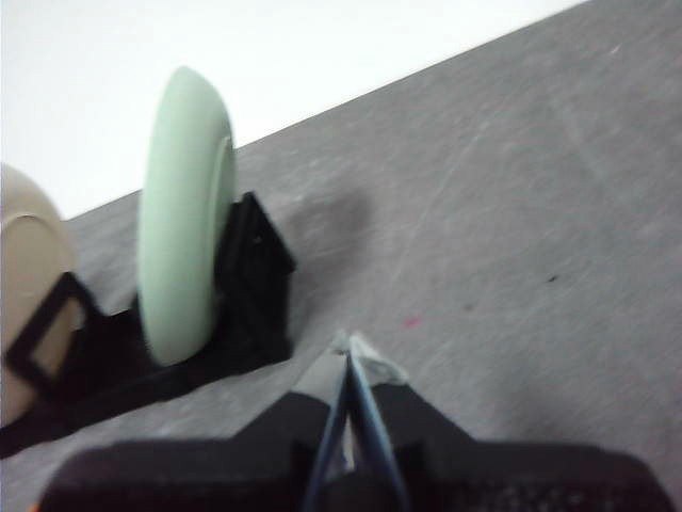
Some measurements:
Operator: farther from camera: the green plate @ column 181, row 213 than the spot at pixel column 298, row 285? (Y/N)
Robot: N.
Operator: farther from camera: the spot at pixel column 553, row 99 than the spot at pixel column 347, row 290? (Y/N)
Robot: Y.
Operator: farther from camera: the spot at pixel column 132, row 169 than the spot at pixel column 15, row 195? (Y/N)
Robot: Y.
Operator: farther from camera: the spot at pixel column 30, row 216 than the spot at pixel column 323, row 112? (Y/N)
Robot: N.
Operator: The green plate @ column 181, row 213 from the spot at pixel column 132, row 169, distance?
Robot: 0.596 m.
